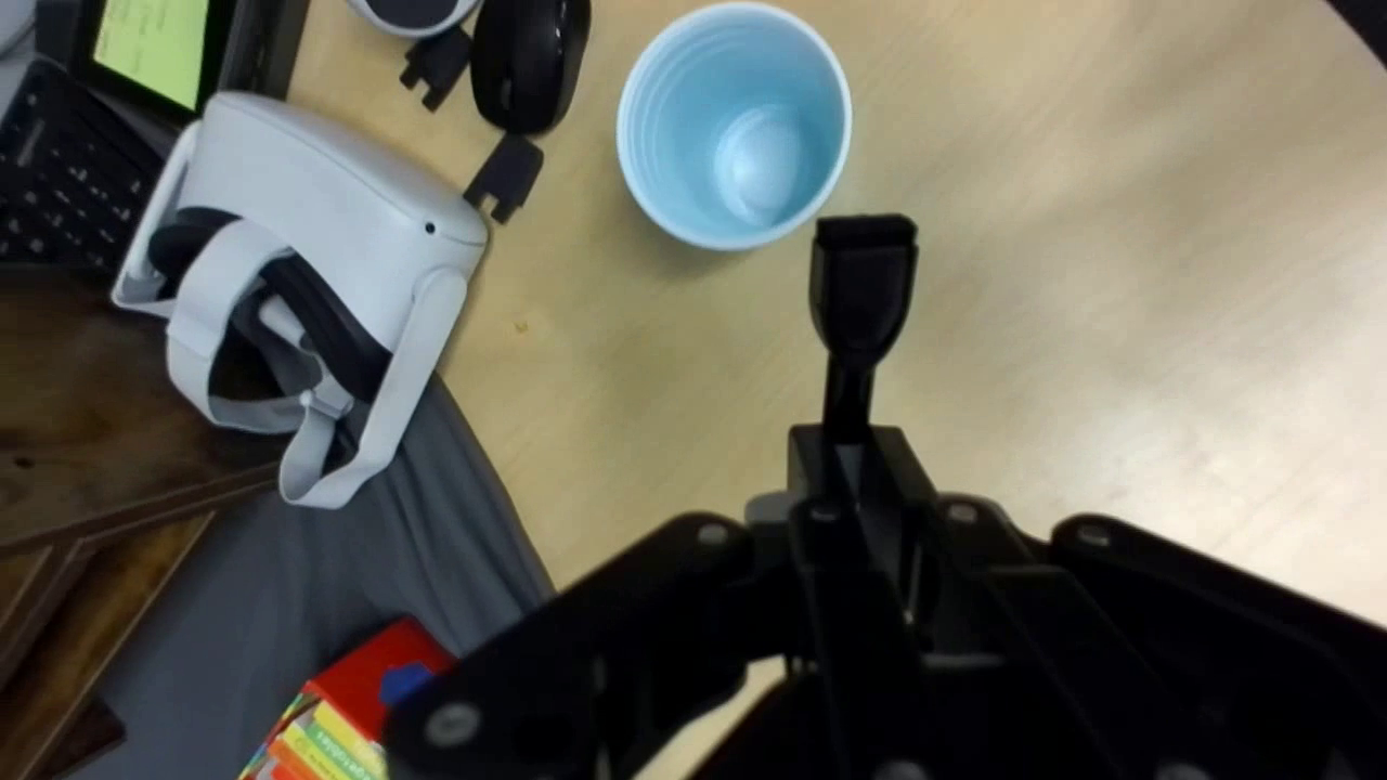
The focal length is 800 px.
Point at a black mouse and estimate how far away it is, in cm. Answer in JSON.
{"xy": [532, 30], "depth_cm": 42.2}
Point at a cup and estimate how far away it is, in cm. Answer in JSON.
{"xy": [734, 112], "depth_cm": 41.0}
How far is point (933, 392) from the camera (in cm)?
42.8
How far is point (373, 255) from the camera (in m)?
0.400
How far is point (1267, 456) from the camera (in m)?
0.395
